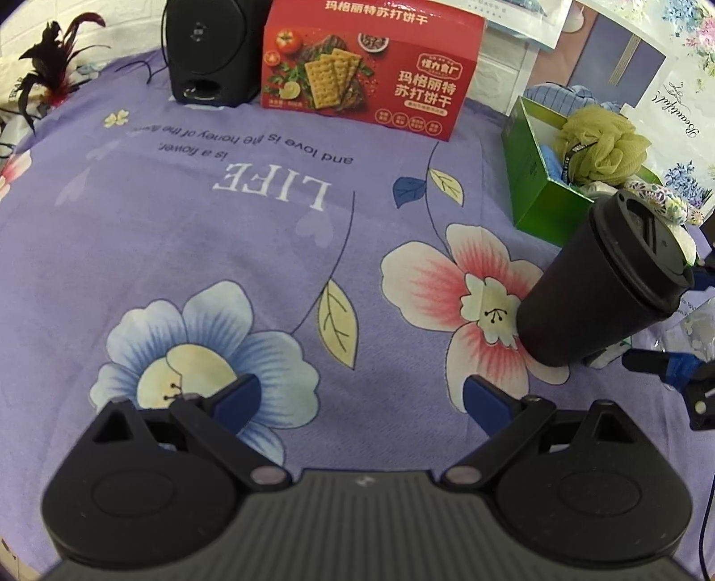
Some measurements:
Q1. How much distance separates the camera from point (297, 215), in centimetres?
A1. 24.6cm

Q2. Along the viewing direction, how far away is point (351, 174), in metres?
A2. 0.286m

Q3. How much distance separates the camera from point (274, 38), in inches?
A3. 10.5in

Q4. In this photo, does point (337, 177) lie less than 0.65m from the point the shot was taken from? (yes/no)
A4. Yes

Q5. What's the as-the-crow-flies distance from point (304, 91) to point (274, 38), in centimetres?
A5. 7.6cm

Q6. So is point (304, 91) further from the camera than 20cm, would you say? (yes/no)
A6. Yes

